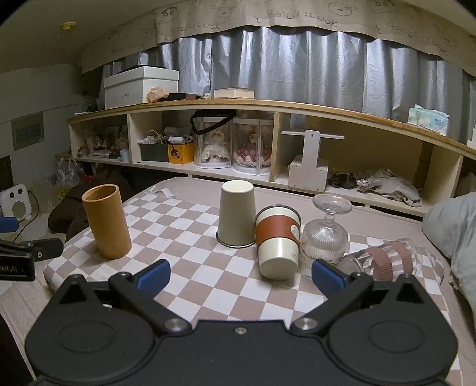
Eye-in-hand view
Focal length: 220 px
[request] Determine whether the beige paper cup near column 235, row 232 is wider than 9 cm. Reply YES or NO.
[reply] NO
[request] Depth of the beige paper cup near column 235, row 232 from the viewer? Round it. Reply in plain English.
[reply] The depth of the beige paper cup near column 235, row 232 is 0.40 m.
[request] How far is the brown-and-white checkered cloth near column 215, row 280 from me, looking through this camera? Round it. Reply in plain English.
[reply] The range from the camera to the brown-and-white checkered cloth near column 215, row 280 is 0.33 m.
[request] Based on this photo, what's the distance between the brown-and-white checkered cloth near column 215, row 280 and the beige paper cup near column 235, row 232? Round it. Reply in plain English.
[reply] A straight line from the brown-and-white checkered cloth near column 215, row 280 to the beige paper cup near column 235, row 232 would be 0.10 m long.
